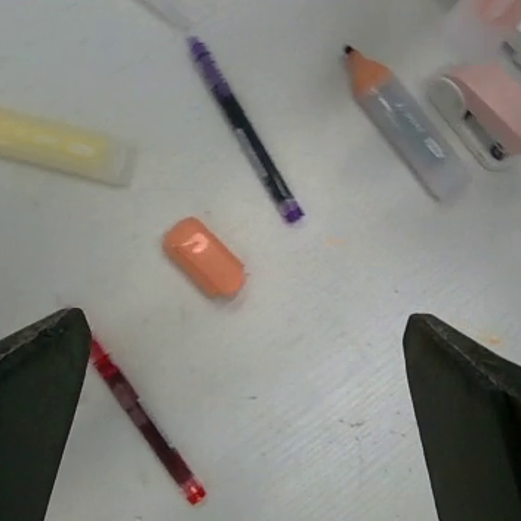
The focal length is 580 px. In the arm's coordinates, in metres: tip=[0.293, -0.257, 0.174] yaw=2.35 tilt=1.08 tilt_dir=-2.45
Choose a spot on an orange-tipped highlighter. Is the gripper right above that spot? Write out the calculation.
Orange-tipped highlighter: pixel (395, 113)
Going straight down, the gripper lands at: (212, 349)
Gap right in the image ~ 0.097 m
Gap up in the image ~ 0.129 m
Image right, in the arm's axes = (cos(yaw), sin(yaw)) = (cos(2.35), sin(2.35)) = (-0.703, 0.711)
Image up, in the arm's axes = (-sin(yaw), cos(yaw)) = (-0.711, -0.703)
Move = gap right * image right + gap up * image up = 0.097 * (-0.703, 0.711) + 0.129 * (-0.711, -0.703) = (-0.160, -0.022) m
Goal = tip + move = (0.293, -0.257) + (-0.160, -0.022) = (0.133, -0.279) m
Length of the move = sqrt((-0.160)**2 + (-0.022)**2) = 0.162 m
Lined up (within 0.02 m)? 0.162 >= 0.02, so no
